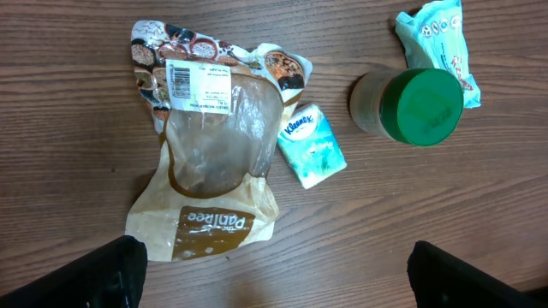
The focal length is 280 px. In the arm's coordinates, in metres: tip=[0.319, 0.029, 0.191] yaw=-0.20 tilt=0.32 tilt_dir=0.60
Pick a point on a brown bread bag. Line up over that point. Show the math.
Brown bread bag: at (214, 154)
Where the gripper would land: (234, 152)
Offset right in the image ~ -0.017 m
Offset up in the image ~ -0.003 m
Image right, in the arm's axes = (cos(yaw), sin(yaw)) = (cos(-0.20), sin(-0.20)) = (0.980, -0.199)
Image up, in the arm's axes = (-sin(yaw), cos(yaw)) = (0.199, 0.980)
Move = offset right * image right + offset up * image up = -0.017 * (0.980, -0.199) + (-0.003) * (0.199, 0.980) = (-0.017, 0.000) m
Target = tip + move = (0.319, 0.029) + (-0.017, 0.000) = (0.302, 0.029) m
Distance to move = sqrt((-0.017)**2 + 0.000**2) = 0.017 m
Lined up before moving (within 0.02 m)? 0.017 < 0.02, so yes
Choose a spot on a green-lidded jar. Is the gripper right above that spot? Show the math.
Green-lidded jar: at (414, 108)
Where the gripper would land: (234, 152)
Offset right in the image ~ 0.146 m
Offset up in the image ~ 0.041 m
Image right, in the arm's axes = (cos(yaw), sin(yaw)) = (cos(-0.20), sin(-0.20)) = (0.980, -0.199)
Image up, in the arm's axes = (-sin(yaw), cos(yaw)) = (0.199, 0.980)
Move = offset right * image right + offset up * image up = 0.146 * (0.980, -0.199) + 0.041 * (0.199, 0.980) = (0.151, 0.011) m
Target = tip + move = (0.319, 0.029) + (0.151, 0.011) = (0.470, 0.040) m
Distance to move = sqrt(0.151**2 + 0.011**2) = 0.151 m
Lined up (within 0.02 m)? 0.151 >= 0.02, so no
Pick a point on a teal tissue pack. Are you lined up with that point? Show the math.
Teal tissue pack: at (312, 156)
Where the gripper would land: (234, 152)
Offset right in the image ~ 0.078 m
Offset up in the image ~ -0.010 m
Image right, in the arm's axes = (cos(yaw), sin(yaw)) = (cos(-0.20), sin(-0.20)) = (0.980, -0.199)
Image up, in the arm's axes = (-sin(yaw), cos(yaw)) = (0.199, 0.980)
Move = offset right * image right + offset up * image up = 0.078 * (0.980, -0.199) + (-0.010) * (0.199, 0.980) = (0.074, -0.025) m
Target = tip + move = (0.319, 0.029) + (0.074, -0.025) = (0.393, 0.004) m
Distance to move = sqrt(0.074**2 + (-0.025)**2) = 0.078 m
Lined up (within 0.02 m)? 0.078 >= 0.02, so no
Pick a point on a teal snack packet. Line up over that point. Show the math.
Teal snack packet: at (437, 38)
Where the gripper would land: (234, 152)
Offset right in the image ~ 0.209 m
Offset up in the image ~ 0.107 m
Image right, in the arm's axes = (cos(yaw), sin(yaw)) = (cos(-0.20), sin(-0.20)) = (0.980, -0.199)
Image up, in the arm's axes = (-sin(yaw), cos(yaw)) = (0.199, 0.980)
Move = offset right * image right + offset up * image up = 0.209 * (0.980, -0.199) + 0.107 * (0.199, 0.980) = (0.226, 0.063) m
Target = tip + move = (0.319, 0.029) + (0.226, 0.063) = (0.545, 0.092) m
Distance to move = sqrt(0.226**2 + 0.063**2) = 0.235 m
Lined up before moving (within 0.02 m)? 0.235 >= 0.02, so no
